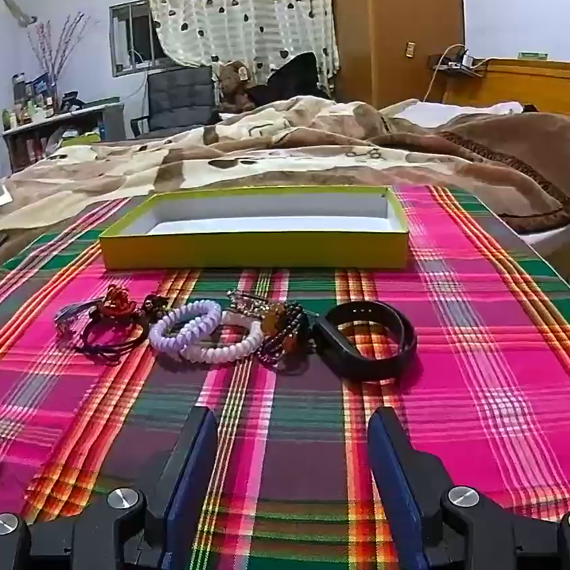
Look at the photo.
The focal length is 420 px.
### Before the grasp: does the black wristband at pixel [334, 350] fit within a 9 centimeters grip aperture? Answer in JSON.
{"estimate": true}

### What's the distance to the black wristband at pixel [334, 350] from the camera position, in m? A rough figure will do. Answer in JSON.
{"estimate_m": 0.23}

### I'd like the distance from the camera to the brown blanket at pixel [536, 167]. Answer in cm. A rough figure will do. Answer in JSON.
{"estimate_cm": 80}

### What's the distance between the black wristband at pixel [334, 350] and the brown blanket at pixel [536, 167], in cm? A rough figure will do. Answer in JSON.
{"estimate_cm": 88}

